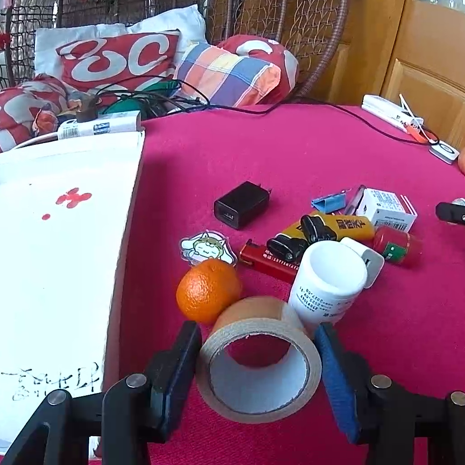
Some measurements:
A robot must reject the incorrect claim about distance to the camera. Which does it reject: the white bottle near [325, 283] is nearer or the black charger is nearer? The black charger is nearer.
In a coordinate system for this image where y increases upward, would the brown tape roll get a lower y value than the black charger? Yes.
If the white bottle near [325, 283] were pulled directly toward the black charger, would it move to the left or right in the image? Left.
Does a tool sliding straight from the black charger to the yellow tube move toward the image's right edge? Yes.
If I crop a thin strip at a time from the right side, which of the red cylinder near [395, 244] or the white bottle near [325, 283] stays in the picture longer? The white bottle.
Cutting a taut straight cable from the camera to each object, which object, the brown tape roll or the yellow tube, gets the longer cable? The yellow tube.
